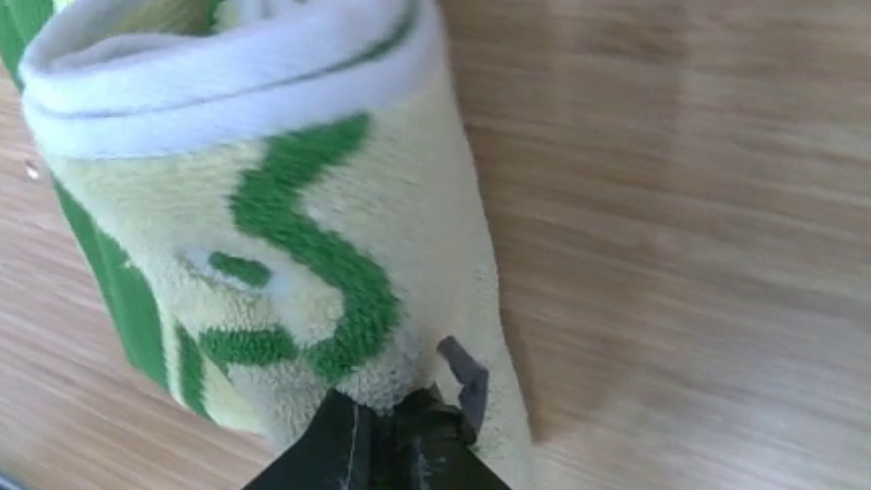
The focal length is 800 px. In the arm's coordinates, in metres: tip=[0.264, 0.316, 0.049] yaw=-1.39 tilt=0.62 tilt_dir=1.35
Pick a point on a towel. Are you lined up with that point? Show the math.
Towel: pixel (240, 106)
Where the gripper would land if lowered straight down: (475, 301)
Gap right in the image ≈ -0.011 m
Gap up in the image ≈ 0.061 m
Image right, in the arm's axes = (cos(yaw), sin(yaw)) = (cos(-1.39), sin(-1.39)) = (0.180, -0.984)
Image up, in the arm's axes = (-sin(yaw), cos(yaw)) = (0.984, 0.180)
Move = gap right × image right + gap up × image up = -0.011 × (0.180, -0.984) + 0.061 × (0.984, 0.180) = (0.058, 0.022) m
New position = tip + move = (0.264, 0.316) + (0.058, 0.022) = (0.322, 0.338) m
Length of the move = √(0.058² + 0.022²) = 0.062 m
Lined up (within 0.02 m)? 0.062 ≥ 0.02, so no
